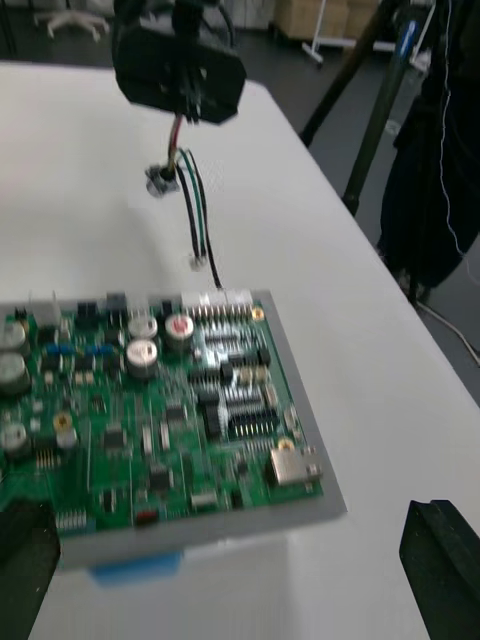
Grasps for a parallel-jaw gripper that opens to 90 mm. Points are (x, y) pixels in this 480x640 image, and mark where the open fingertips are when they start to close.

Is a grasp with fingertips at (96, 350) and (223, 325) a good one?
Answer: Yes

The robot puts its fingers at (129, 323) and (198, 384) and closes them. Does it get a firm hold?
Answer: No

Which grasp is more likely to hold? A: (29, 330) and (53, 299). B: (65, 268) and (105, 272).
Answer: A

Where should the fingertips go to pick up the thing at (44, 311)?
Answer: [[24, 296], [78, 334]]

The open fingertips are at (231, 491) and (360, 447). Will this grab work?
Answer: Yes

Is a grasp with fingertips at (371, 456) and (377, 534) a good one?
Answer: No

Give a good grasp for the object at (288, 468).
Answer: [[291, 433], [311, 508]]

